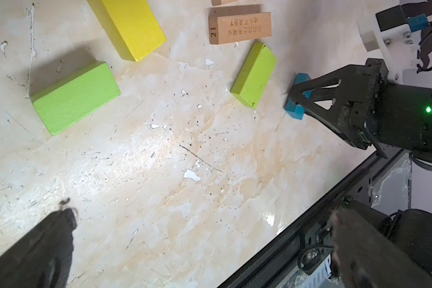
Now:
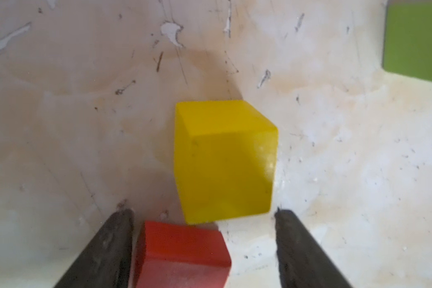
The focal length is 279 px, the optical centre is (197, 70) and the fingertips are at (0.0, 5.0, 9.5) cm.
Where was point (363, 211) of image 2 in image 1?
[83, 198]
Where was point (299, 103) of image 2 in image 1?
out of view
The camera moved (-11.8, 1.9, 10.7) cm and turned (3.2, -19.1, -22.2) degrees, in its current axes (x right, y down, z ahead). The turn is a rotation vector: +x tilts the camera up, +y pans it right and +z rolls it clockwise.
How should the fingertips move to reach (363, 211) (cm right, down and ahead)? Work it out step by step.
Same point in image 1: (83, 198)
Lens distortion: small
Corrected for the turn = (83, 198) rotated by (-3.2, 19.1, 22.2) degrees = (140, 171)
Shift in x = 140 - 363 = -223 px
Pixels from centre = 140 - 197 = -57 px
Depth = (focal length * move right - pixels from centre * move ahead) / shift = (279 * (-11.8) - (-57) * 10.7) / (-223) = (-3292.2 - (-609.9)) / (-223) = -2682.3 / (-223) = 12.0 cm
Right of the camera ≈ 7.1 cm
Down from the camera ≈ 5.7 cm
From the fingertips = (right, down, depth) - fingertips = (7.1, 5.7, 12.0) - (0.0, 5.0, 9.5) = (7.1, 0.7, 2.5) cm
Between the fingers? no
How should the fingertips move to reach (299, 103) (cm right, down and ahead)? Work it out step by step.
Same point in image 1: out of view, so can't triangulate
Estimated depth ≈ 10.4 cm
Right of the camera = (x - centre x) * depth / focal length = (299 - 197) * 10.4 / 279 = 3.8 cm
Down from the camera = (y - centre y) * depth / focal length = (103 - 70) * 10.4 / 279 = 1.2 cm
From the fingertips = (right, down, depth) - fingertips = (3.8, 1.2, 10.4) - (0.0, 5.0, 9.5) = (3.8, -3.8, 0.9) cm
Between the fingers? no
